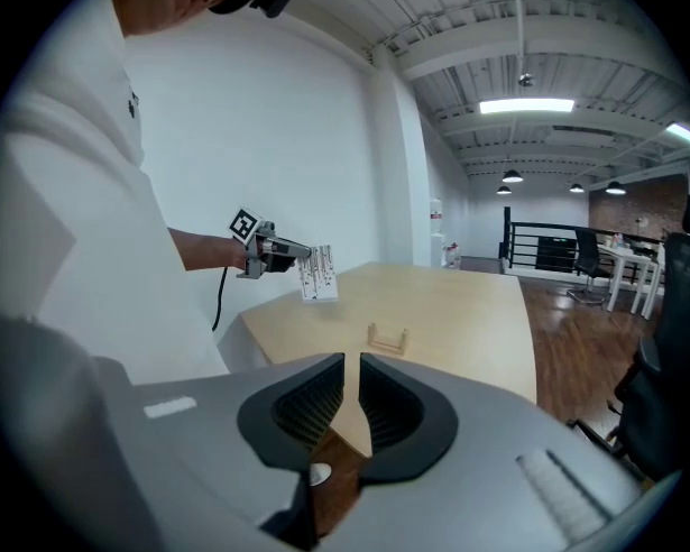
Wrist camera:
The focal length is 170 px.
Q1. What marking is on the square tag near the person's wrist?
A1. a black and white square code

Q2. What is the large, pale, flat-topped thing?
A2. a table

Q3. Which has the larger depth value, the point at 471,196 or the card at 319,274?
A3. The point at 471,196.

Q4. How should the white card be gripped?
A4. gently, by its edge

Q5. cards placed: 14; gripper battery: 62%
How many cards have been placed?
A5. 14 cards

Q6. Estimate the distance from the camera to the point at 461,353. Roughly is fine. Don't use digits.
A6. Thirty-three centimetres.

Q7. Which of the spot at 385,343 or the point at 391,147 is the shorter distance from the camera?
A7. The spot at 385,343.

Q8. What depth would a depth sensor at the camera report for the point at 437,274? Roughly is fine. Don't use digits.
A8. Eighty-nine centimetres.

